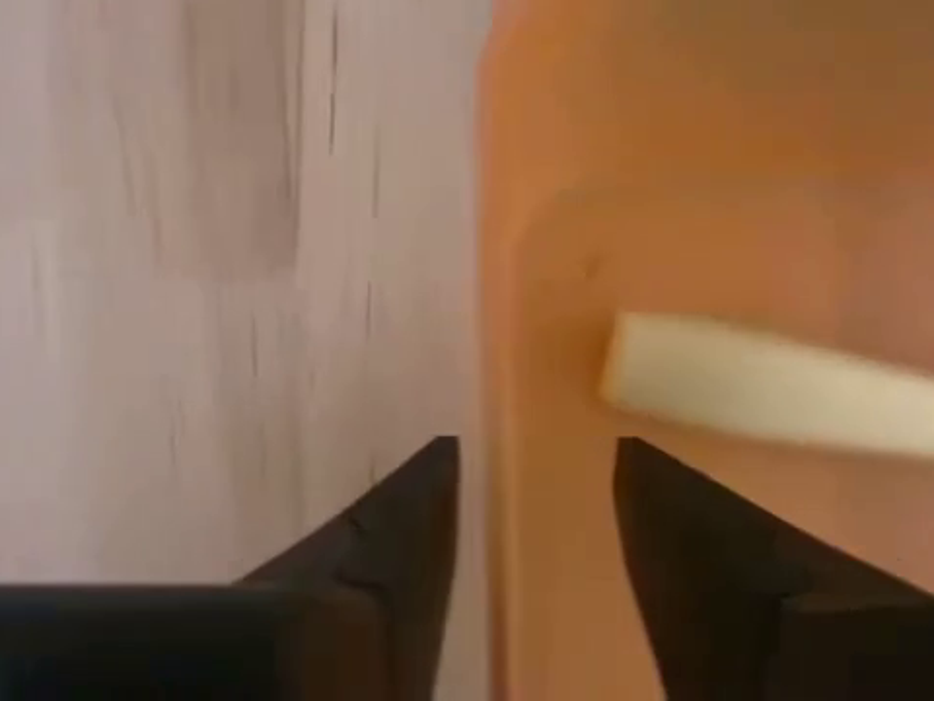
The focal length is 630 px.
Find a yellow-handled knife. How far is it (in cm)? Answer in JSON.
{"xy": [843, 413], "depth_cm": 12.0}
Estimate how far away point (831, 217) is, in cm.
12.4
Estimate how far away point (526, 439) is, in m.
0.123
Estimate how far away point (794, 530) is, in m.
0.073
